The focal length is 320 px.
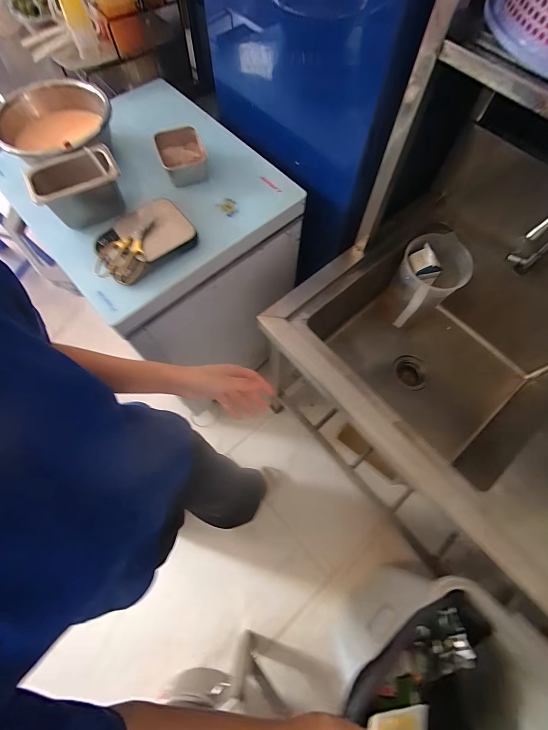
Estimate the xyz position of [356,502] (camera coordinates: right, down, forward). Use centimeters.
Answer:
(29.7, 49.3, 115.3)

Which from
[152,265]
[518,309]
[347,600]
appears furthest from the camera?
[347,600]

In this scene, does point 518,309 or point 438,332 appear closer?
point 518,309

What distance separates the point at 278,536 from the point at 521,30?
1.350 m

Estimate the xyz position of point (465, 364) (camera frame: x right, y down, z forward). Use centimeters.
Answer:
(60.4, -0.1, 101.4)

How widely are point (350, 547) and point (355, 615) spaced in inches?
7.60

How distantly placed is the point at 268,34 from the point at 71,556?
1567mm

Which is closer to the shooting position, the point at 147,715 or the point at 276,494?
the point at 147,715

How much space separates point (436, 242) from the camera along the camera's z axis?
0.843m

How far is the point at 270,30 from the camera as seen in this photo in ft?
3.578

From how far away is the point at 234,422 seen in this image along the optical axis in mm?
1366

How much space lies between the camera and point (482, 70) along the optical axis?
0.444 m

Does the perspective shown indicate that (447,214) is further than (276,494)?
No

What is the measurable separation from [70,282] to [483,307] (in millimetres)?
1060

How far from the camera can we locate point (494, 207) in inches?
34.55

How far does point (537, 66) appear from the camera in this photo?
0.405m

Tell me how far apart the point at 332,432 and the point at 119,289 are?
2.961 ft

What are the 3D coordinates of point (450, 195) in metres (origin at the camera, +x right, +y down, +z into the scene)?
(0.506, -0.486, 0.917)

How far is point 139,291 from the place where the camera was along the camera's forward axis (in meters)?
0.640

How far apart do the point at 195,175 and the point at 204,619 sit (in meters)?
1.368

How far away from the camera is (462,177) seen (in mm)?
853

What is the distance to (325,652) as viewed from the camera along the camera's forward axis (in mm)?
1044

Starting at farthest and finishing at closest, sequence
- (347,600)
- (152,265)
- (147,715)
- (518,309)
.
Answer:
1. (347,600)
2. (518,309)
3. (152,265)
4. (147,715)
